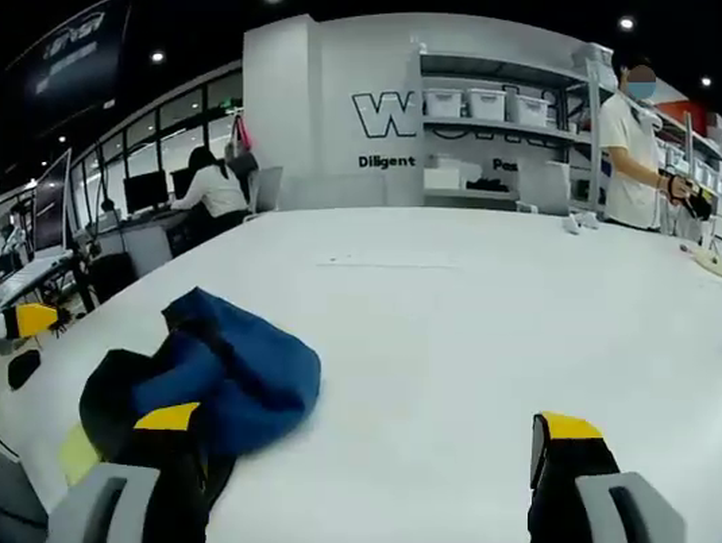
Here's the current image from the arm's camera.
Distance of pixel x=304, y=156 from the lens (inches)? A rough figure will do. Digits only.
95

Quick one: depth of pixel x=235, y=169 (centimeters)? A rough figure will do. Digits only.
227

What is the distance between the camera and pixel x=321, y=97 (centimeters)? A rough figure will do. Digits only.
239

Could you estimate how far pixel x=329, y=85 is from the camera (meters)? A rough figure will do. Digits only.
2.33

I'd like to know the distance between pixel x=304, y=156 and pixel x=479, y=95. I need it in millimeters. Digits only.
1579

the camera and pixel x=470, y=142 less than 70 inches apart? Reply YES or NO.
NO

